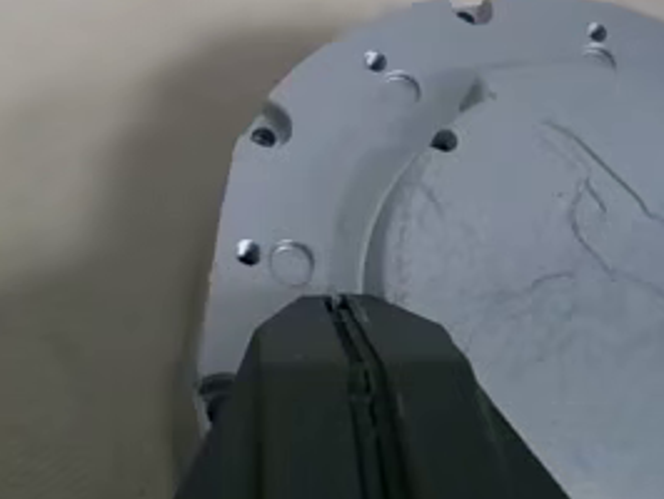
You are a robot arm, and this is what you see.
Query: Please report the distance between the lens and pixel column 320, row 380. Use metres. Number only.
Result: 0.074
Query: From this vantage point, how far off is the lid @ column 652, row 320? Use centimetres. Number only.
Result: 11.5
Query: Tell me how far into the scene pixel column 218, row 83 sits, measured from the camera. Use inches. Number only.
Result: 5.7
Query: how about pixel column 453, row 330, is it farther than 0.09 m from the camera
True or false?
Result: true
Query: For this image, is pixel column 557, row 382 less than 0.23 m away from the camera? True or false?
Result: true
